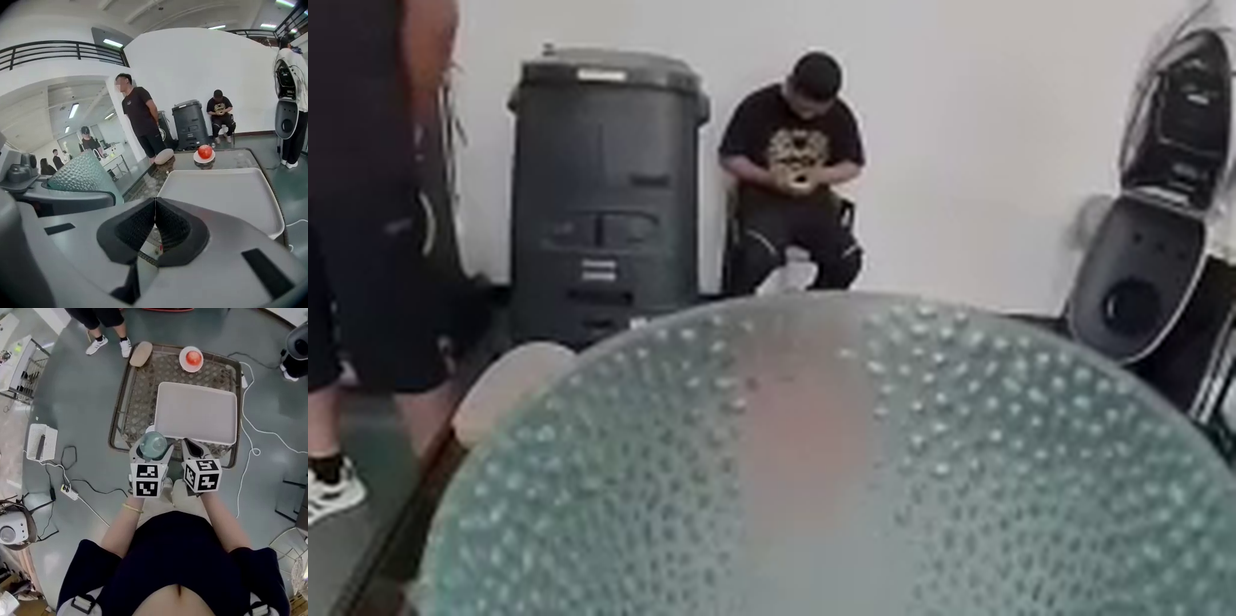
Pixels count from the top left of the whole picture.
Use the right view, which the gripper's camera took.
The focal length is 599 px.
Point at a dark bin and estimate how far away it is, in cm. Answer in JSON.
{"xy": [601, 185], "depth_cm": 164.5}
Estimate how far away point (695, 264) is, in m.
1.98
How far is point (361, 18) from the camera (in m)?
0.75
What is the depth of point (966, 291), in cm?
288.4
